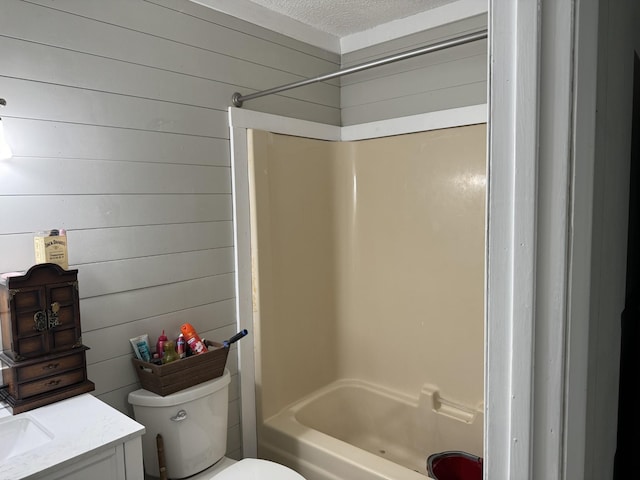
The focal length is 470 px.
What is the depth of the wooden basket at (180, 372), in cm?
181.1
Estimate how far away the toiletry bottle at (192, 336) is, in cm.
193.5
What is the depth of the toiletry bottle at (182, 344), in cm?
189.7
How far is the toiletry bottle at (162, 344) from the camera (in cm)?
187.4
